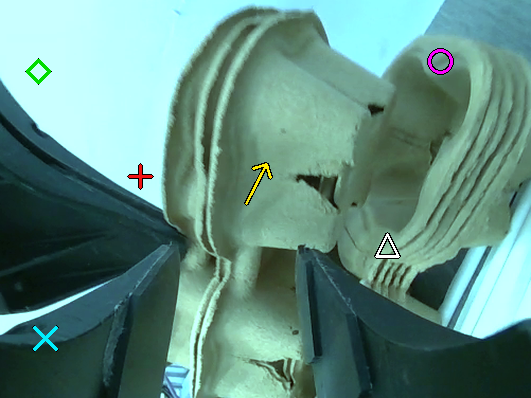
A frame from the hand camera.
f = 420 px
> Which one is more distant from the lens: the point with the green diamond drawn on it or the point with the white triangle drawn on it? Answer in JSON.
{"value": "point with the green diamond drawn on it"}
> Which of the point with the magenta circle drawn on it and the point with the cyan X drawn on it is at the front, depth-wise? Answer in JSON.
{"value": "point with the cyan X drawn on it"}
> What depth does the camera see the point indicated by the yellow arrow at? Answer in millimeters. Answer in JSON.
{"value_mm": 158}
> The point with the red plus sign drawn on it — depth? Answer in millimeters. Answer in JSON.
{"value_mm": 459}
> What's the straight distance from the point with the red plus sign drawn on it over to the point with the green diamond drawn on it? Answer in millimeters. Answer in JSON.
{"value_mm": 145}
